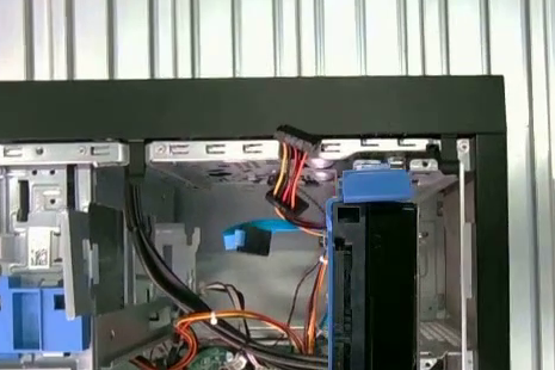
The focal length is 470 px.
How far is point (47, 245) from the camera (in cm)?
28.4
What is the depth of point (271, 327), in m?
0.44
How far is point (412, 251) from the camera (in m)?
0.13
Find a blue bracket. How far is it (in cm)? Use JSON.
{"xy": [10, 318], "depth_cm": 27.5}
